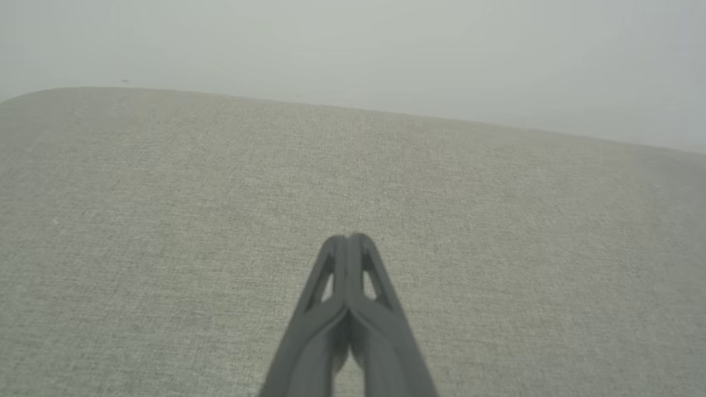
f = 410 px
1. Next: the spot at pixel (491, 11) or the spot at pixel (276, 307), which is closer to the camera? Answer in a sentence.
The spot at pixel (276, 307) is the nearer one.
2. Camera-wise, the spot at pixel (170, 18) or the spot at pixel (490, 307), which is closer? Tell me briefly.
The spot at pixel (490, 307), I think.
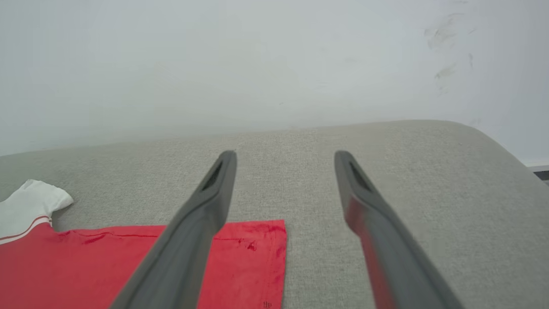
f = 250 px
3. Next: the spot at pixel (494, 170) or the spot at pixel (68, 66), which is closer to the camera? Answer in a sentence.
The spot at pixel (494, 170) is the nearer one.
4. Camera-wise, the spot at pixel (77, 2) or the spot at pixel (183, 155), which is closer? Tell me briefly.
The spot at pixel (183, 155), I think.
